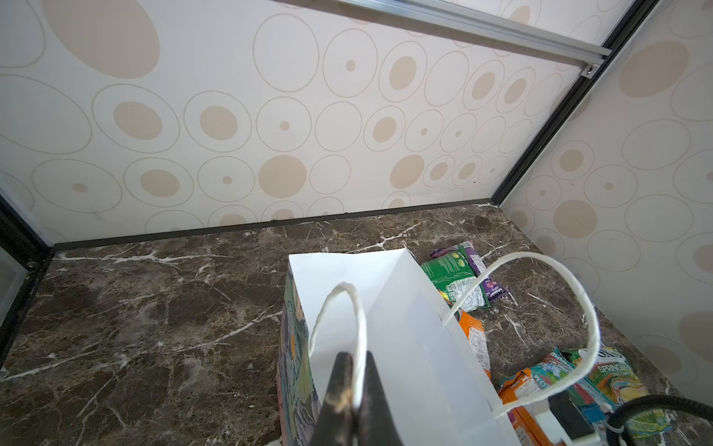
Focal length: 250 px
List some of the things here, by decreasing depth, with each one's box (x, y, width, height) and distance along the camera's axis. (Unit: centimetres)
- purple snack packet: [430, 241, 77, 60]; 54.8 cm
- green snack packet: [421, 246, 69, 66]; 52.3 cm
- orange snack packet: [458, 311, 33, 67]; 46.5 cm
- green snack packet: [563, 347, 107, 92]; 46.4 cm

